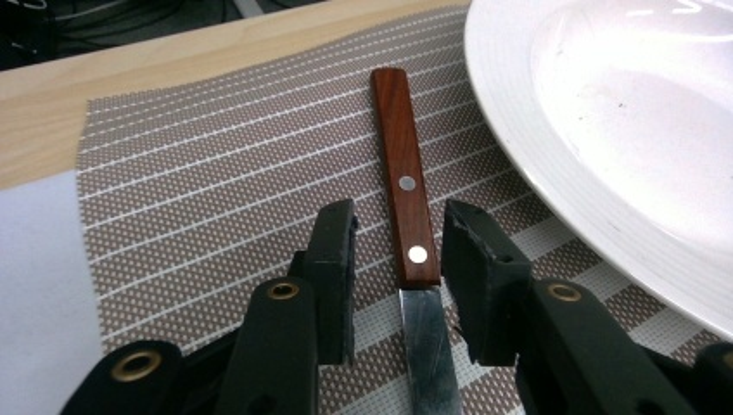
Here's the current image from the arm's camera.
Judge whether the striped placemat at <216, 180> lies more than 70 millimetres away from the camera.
yes
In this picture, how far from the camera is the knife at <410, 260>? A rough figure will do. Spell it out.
one hundred fourteen millimetres
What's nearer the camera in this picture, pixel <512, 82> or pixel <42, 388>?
pixel <42, 388>
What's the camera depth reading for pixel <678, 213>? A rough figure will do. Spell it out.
one hundred thirty-nine millimetres
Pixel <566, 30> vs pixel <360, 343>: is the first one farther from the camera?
yes
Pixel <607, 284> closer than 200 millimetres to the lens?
yes
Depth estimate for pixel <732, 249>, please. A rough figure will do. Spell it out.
one hundred thirty-three millimetres
